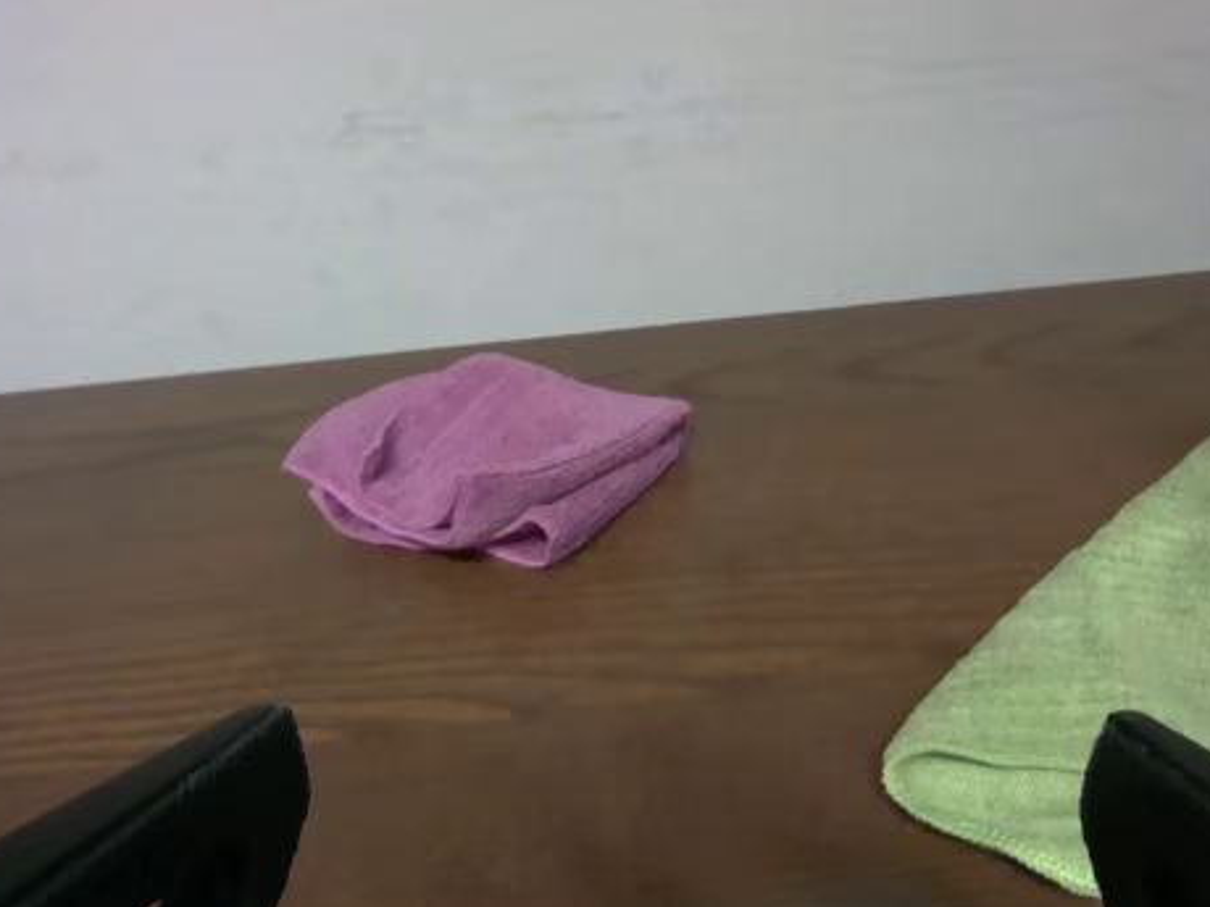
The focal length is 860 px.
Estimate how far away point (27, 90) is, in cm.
54.7
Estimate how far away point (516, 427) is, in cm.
45.8
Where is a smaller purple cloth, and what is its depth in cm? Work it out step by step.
Position in the image: (424, 456)
Edges: (308, 429), (652, 482)
Apparent span = √((652 − 308)² + (482 − 429)²) = 348 px
True span ≈ 18.0 cm
Distance from the camera = focal length × true span ÷ apparent span = 860 × 18.0 ÷ 348 = 44.5 cm
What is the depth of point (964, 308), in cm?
62.3
